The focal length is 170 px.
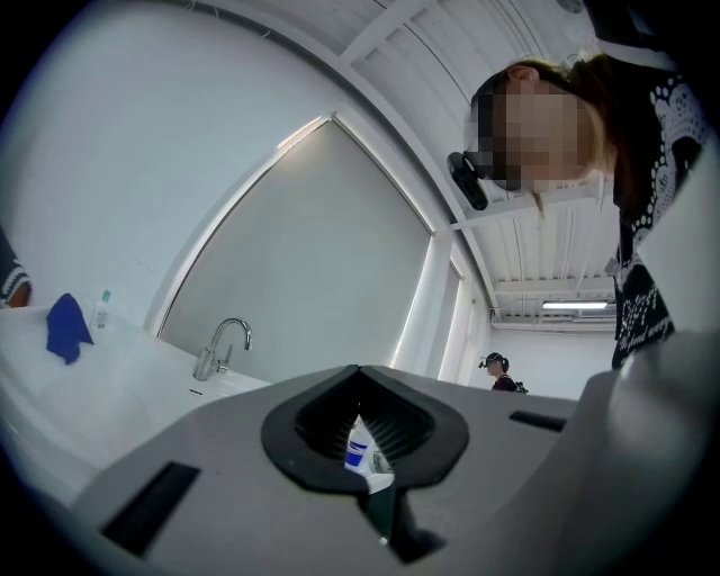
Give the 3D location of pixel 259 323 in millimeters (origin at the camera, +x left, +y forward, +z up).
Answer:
(529, 795, -231)

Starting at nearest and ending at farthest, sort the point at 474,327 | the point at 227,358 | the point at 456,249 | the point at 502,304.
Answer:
the point at 227,358 < the point at 456,249 < the point at 474,327 < the point at 502,304

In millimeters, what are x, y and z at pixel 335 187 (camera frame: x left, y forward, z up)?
(183, 1177, 700)

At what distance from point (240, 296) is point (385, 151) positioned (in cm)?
175.4

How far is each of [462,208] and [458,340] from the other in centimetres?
199.9

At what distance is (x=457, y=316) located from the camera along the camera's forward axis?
2588 millimetres

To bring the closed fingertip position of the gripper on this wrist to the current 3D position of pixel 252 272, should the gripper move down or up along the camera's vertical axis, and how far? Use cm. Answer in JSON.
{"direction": "up", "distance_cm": 8.9}

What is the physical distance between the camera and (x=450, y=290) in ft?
8.330

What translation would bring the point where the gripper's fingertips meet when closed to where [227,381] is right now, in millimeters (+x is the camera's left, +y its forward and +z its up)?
(499, 365, -328)

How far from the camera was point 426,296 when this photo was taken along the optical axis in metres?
1.825

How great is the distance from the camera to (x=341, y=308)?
1.160m

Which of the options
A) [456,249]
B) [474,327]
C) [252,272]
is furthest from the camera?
[474,327]

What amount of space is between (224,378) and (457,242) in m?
2.781

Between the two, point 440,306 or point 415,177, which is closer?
point 415,177

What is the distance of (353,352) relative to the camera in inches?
47.74

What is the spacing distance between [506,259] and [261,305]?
361.2 cm

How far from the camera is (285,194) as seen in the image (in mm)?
922

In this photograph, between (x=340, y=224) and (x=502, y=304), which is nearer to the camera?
(x=340, y=224)

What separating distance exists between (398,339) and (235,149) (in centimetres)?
185.9

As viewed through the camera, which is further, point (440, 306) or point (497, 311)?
point (497, 311)

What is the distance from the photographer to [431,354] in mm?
2036

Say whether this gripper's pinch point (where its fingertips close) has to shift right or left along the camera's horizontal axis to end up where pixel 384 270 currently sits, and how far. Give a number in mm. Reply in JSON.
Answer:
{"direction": "right", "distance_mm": 208}

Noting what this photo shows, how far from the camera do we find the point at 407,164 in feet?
5.064

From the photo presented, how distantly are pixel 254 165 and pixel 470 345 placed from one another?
3.943 m

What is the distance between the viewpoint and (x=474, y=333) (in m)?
2.943

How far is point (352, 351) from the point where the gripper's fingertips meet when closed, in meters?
1.205

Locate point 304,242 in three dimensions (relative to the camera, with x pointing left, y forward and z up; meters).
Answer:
(0.343, 0.999, 0.230)
